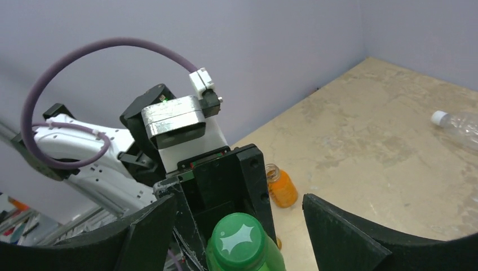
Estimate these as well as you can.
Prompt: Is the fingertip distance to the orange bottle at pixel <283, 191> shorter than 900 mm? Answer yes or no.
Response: yes

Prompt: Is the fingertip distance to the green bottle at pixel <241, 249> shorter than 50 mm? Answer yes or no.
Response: yes

